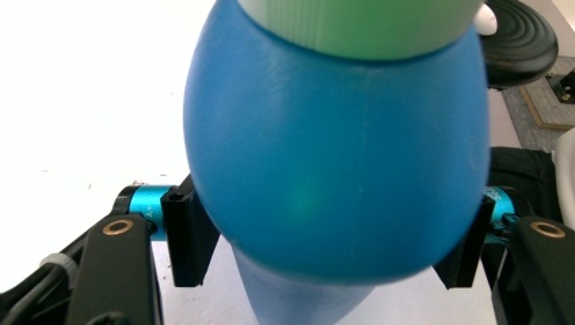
Seen from the camera, the point at (19, 133) lies at a depth of nine inches.
The camera is separated from the point at (533, 194) by fourteen inches.
The camera's distance to the point at (118, 65) comes out to eleven inches.
The distance from the point at (141, 248) to the point at (552, 211) is seventeen inches.
Looking through the camera, the point at (27, 121) is about ten inches away.
The 3D distance between the point at (19, 133) and the point at (118, 65) comes to four inches.
From the viewpoint of this photo, the point at (552, 211) is thirteen inches away.
In this image, the depth of the point at (41, 214) is roughly eight inches.
